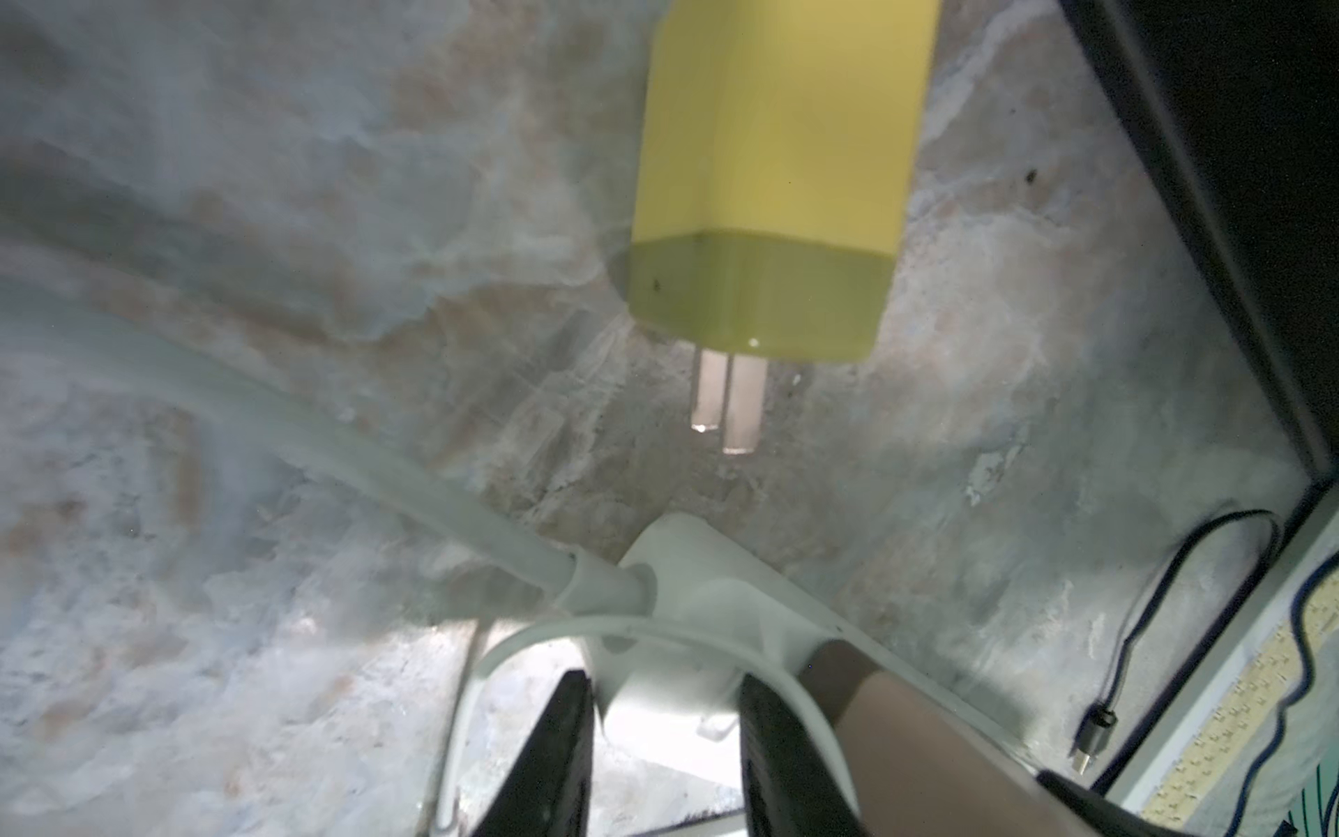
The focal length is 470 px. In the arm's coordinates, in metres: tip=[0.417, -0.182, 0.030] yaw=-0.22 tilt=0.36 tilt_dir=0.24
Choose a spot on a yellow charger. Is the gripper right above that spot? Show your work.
Yellow charger: pixel (775, 181)
Going straight down, the gripper lands at: (634, 622)
Error right in the image ≈ 0.008 m
Error up in the image ≈ 0.086 m
Image right, in the arm's axes = (cos(yaw), sin(yaw)) = (cos(-0.22), sin(-0.22)) = (0.976, -0.218)
Image up, in the arm's axes = (-sin(yaw), cos(yaw)) = (0.218, 0.976)
Move = error right × image right + error up × image up = 0.008 × (0.976, -0.218) + 0.086 × (0.218, 0.976) = (0.027, 0.082) m
Target = tip + move = (0.417, -0.182) + (0.027, 0.082) = (0.444, -0.100) m
Distance to move = √(0.027² + 0.082²) = 0.086 m
Lined up (within 0.02 m)? 0.086 ≥ 0.02, so no
